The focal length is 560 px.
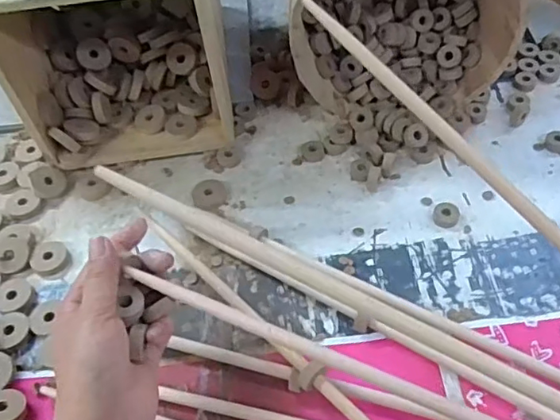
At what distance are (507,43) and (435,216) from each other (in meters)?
0.19

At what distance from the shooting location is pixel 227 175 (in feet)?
2.01

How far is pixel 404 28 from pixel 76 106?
36.7 cm

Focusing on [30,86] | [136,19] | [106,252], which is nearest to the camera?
[106,252]

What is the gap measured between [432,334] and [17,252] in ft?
1.29

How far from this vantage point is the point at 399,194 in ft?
1.89

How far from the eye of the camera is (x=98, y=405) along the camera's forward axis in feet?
1.12

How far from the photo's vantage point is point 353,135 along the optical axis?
0.61 m

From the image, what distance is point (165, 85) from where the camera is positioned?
663 millimetres

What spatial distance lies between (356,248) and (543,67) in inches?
13.35

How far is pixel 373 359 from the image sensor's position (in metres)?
0.48

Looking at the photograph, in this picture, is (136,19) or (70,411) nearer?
(70,411)

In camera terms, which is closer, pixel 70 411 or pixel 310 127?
pixel 70 411

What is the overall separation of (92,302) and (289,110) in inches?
14.44

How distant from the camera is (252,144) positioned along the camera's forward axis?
0.63 m

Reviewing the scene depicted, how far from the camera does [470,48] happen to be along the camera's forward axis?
60.8cm

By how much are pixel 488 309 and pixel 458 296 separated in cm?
2.8

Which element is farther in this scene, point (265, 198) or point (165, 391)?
point (265, 198)

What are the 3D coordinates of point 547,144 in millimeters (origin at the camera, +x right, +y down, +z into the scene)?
(287, -70, 589)

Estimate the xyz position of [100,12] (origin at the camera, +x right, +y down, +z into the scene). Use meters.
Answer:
(-0.200, -0.221, 0.641)

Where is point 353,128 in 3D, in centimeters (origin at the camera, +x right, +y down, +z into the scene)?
(8.0, -8.9, 61.1)

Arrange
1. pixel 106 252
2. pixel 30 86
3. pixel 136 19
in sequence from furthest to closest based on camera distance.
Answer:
pixel 136 19 → pixel 30 86 → pixel 106 252

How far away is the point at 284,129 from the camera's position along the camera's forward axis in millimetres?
645
